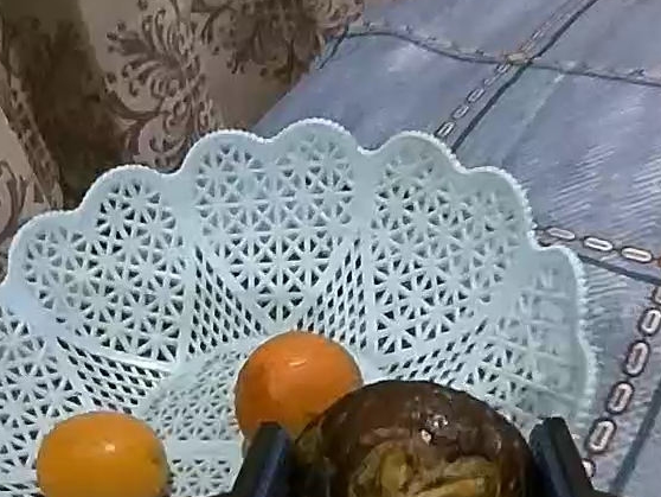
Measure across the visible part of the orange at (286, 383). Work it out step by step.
True size ~ 3.8 cm
Edges: (237, 423), (337, 343)
Apparent size = sqrt((337 - 237)**2 + (423 - 343)**2) = 128 px
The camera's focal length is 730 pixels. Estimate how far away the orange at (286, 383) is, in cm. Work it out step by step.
Distance = focal length * true size / apparent size = 730 * 3.8 / 128 = 21.7 cm
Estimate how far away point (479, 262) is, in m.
0.235
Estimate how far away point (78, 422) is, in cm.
20.6
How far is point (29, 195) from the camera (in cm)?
29.1
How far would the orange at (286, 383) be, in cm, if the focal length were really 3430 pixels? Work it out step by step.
Distance = focal length * true size / apparent size = 3430 * 3.8 / 128 = 101.8 cm
